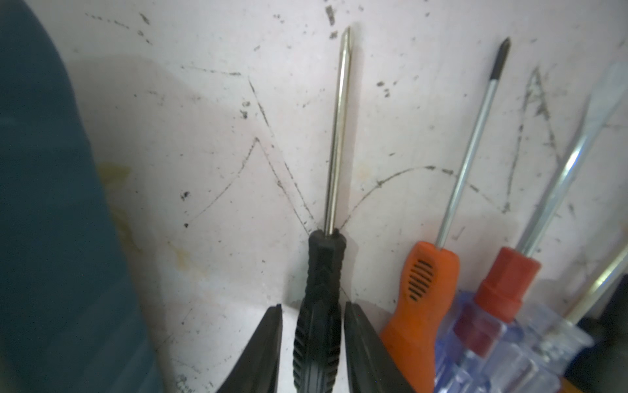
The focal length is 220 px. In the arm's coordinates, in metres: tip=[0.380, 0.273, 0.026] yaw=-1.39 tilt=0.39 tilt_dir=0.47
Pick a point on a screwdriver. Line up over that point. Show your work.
Screwdriver: at (432, 265)
Where the gripper would land: (312, 319)
Gap right in the picture ≈ 0.047 m
Gap up in the picture ≈ 0.027 m
Picture right, in the arm's axes = (cos(yaw), sin(yaw)) = (cos(-1.39), sin(-1.39)) = (0.180, -0.984)
Picture up, in the arm's axes = (-sin(yaw), cos(yaw)) = (0.984, 0.180)
Move = gap right × picture right + gap up × picture up = 0.047 × (0.180, -0.984) + 0.027 × (0.984, 0.180) = (0.035, -0.041) m
Goal = tip + move = (0.380, 0.273) + (0.035, -0.041) = (0.415, 0.232) m
Distance to move = √(0.035² + (-0.041)²) = 0.054 m
Lined up already (within 0.02 m)? 0.054 ≥ 0.02, so no
